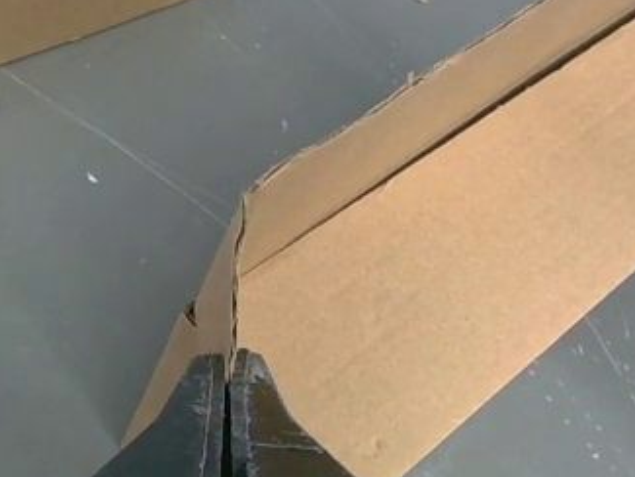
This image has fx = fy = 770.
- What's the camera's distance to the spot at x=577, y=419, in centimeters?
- 41.4 cm
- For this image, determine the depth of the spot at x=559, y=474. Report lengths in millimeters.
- 396 mm
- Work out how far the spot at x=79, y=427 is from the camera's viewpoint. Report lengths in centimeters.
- 32.8 cm
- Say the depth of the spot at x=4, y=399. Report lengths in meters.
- 0.322 m
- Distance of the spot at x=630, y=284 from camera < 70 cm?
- yes
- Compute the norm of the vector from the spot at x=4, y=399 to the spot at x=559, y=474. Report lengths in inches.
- 10.8 in
